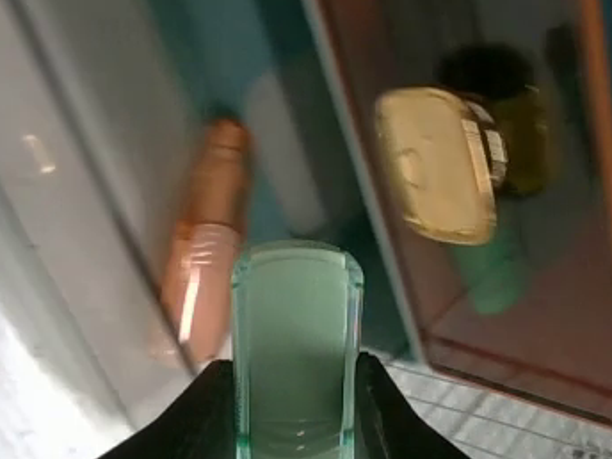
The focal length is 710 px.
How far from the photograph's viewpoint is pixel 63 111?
22.4 cm

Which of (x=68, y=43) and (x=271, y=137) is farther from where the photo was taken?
(x=271, y=137)

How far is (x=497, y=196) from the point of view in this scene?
6.66 inches

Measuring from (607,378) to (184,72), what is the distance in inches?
6.63

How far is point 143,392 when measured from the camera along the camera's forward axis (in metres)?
0.252

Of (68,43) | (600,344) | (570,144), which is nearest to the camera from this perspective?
(570,144)

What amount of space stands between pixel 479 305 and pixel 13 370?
0.145 meters

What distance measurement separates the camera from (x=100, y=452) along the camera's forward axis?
24.3 centimetres

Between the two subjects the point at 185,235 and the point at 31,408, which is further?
the point at 185,235

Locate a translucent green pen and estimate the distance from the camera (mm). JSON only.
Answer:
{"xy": [296, 418], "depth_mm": 143}

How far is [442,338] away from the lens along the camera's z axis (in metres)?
0.214

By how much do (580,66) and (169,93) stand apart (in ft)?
0.485

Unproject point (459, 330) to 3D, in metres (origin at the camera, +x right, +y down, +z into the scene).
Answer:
(0.046, 0.030, 0.207)

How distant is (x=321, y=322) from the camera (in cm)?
14.4

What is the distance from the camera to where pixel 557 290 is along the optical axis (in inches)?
6.87

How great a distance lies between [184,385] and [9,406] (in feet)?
0.212

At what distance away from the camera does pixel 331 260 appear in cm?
14.4

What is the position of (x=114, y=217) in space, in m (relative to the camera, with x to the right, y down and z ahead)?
(-0.064, -0.004, 0.239)
